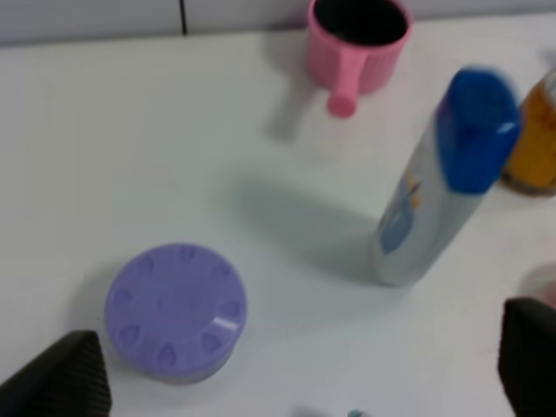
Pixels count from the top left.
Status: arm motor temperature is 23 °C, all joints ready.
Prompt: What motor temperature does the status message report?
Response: 23 °C

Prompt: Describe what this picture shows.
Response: A white tabletop seen from above holds a round purple container, a pink mug, a white bottle with a blue cap and an orange container, with dark gripper fingers at the bottom corners.

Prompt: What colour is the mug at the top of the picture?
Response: Pink with a dark inside

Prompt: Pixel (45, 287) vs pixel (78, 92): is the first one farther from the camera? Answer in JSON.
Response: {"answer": false}

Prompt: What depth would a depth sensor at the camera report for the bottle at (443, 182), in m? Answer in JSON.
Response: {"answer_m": 0.269}

